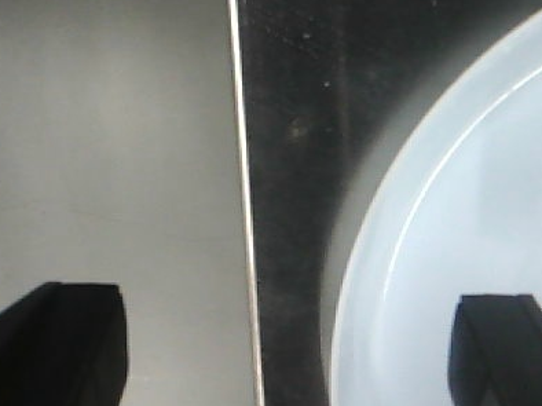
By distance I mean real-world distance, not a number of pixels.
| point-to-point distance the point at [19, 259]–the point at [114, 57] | 329 mm. |
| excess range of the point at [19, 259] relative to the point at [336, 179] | 855 mm. |
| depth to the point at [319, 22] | 157 mm. |
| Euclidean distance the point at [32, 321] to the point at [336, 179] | 80 mm. |
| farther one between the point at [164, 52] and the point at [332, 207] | The point at [164, 52]. |
